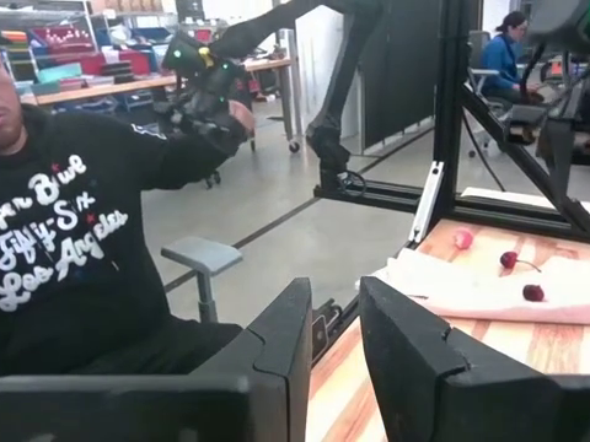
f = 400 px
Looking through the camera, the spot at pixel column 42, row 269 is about 25.5 inches away.
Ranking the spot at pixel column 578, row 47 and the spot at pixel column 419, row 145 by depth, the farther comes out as the spot at pixel column 419, row 145.
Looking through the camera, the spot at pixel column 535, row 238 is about 24.5 inches away.
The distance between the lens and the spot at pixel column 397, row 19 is 139.5 inches.
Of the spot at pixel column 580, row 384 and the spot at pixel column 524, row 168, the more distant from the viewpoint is the spot at pixel column 524, row 168.
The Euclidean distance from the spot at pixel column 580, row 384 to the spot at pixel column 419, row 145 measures 169.9 inches.
